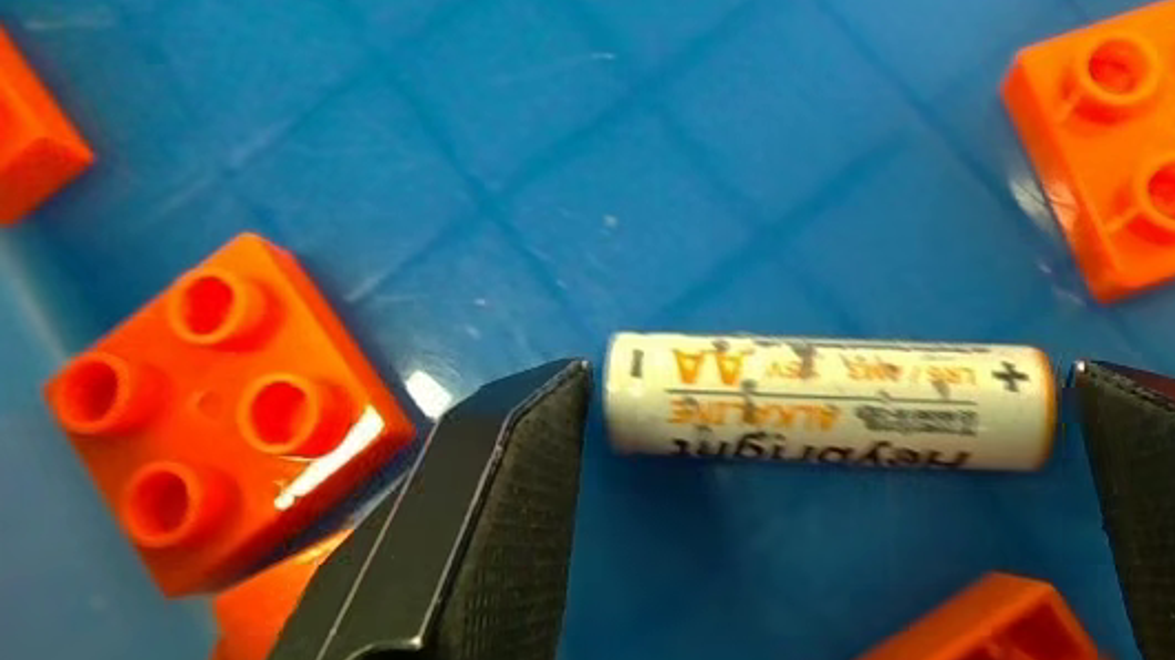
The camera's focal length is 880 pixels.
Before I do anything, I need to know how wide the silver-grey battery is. Approx. 1.4 centimetres
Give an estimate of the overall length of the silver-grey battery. Approx. 5.2 centimetres
